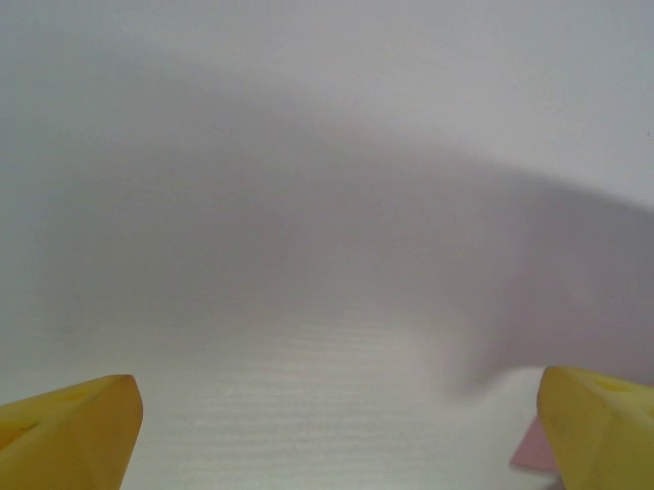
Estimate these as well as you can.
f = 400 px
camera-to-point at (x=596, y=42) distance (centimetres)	25.9
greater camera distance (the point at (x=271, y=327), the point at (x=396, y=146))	point at (x=396, y=146)
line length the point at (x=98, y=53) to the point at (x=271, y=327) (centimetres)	11.5
